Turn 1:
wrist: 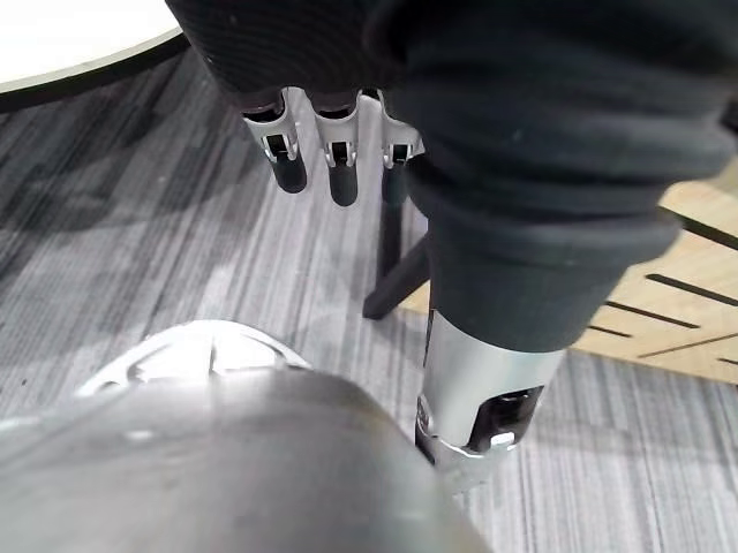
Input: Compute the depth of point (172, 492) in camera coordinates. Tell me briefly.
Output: Looks like 5 inches.
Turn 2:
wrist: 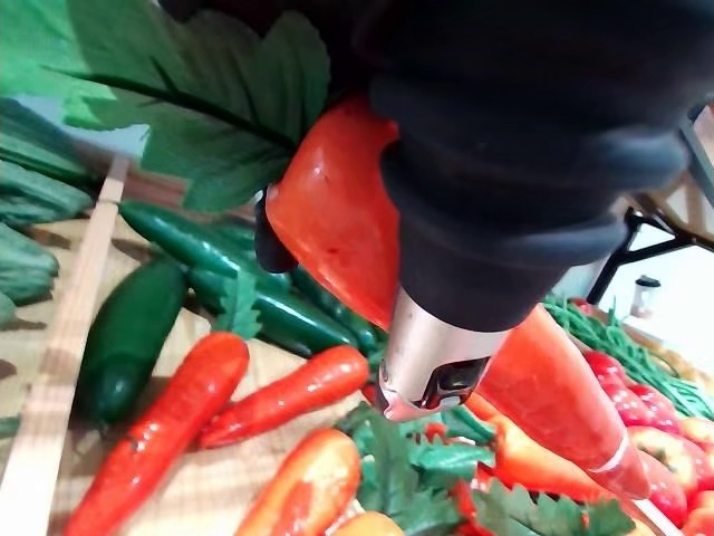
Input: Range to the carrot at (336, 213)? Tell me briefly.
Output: 3 inches from the camera.
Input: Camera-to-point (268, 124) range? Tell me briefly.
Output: It's roughly 4 inches from the lens.
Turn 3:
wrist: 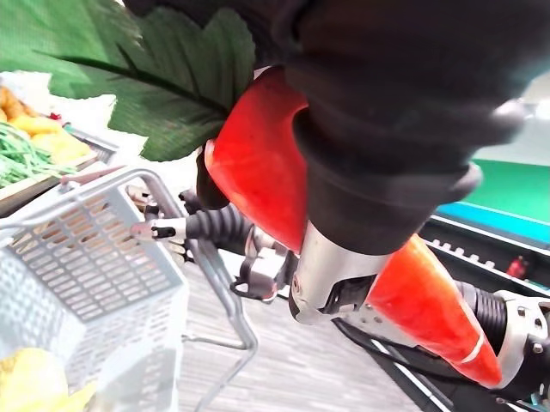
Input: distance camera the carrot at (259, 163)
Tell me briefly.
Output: The camera is 3 inches from the carrot at (259, 163).
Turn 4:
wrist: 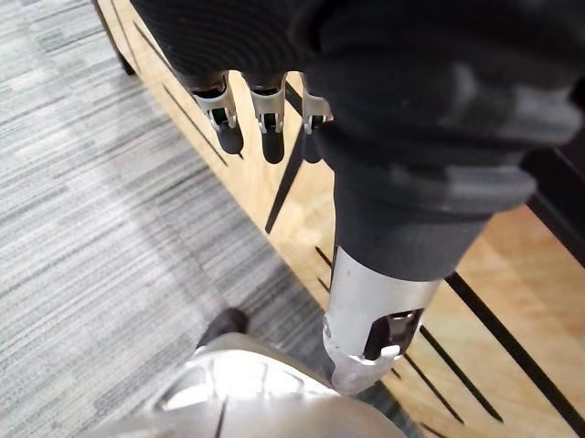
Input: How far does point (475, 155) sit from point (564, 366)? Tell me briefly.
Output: Somewhere around 4 inches.
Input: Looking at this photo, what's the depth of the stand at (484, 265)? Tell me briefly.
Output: Roughly 4 inches from the viewpoint.
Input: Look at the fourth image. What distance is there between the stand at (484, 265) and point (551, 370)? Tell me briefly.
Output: It's about 2 inches.
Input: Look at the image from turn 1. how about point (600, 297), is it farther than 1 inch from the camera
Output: yes
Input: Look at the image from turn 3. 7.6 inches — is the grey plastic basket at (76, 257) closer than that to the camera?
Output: no
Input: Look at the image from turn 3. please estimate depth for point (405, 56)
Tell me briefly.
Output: Maybe 2 inches.
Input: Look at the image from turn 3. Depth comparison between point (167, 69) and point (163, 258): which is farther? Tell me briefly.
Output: Point (163, 258) is the farther one.
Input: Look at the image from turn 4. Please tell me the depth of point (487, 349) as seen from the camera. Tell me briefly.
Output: Its depth is about 5 inches.
